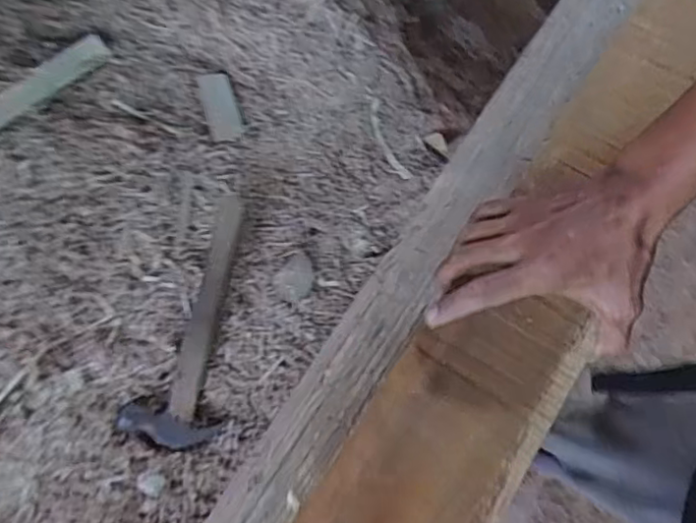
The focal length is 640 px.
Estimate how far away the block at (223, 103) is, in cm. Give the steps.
Opposite edges: (210, 73), (230, 141)
Actual span across the view ≈ 8.3 cm
Apparent span = √((230 − 210)² + (141 − 73)²) = 71 px
Depth = focal length × actual span / apparent span = 640 × 8.3 / 71 = 74.8 cm
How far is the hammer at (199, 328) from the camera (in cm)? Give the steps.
Opposite edges: (243, 200), (131, 433)
Actual span across the view ≈ 27.4 cm
Apparent span = √((243 − 131)² + (433 − 200)²) = 259 px
Depth = focal length × actual span / apparent span = 640 × 27.4 / 259 = 67.7 cm
